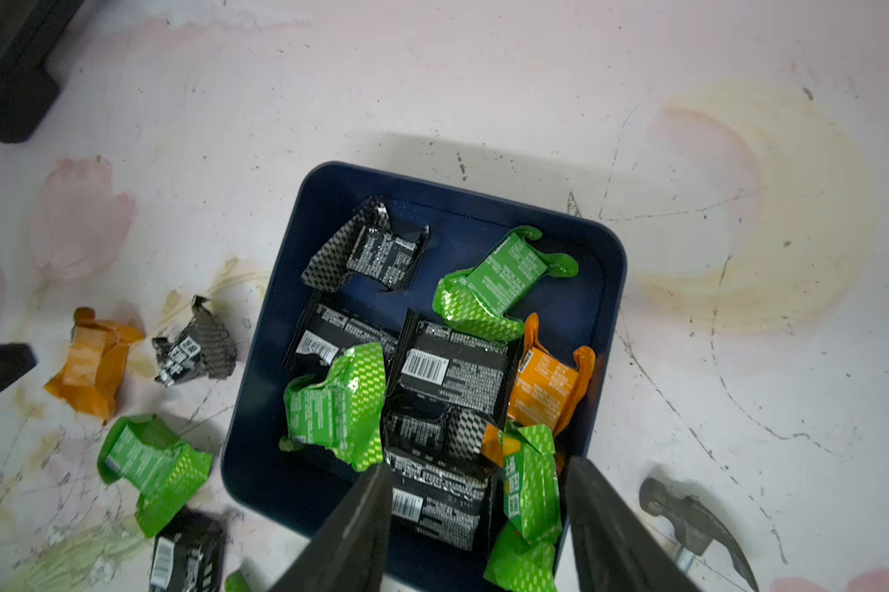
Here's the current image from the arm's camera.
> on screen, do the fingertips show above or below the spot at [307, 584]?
Above.
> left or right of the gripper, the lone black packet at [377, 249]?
Left.
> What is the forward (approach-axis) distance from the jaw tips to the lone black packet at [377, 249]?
14.9 cm.
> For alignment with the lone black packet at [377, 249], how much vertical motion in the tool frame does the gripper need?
Up: 1.0 cm.
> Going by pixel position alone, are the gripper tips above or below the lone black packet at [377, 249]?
Below.
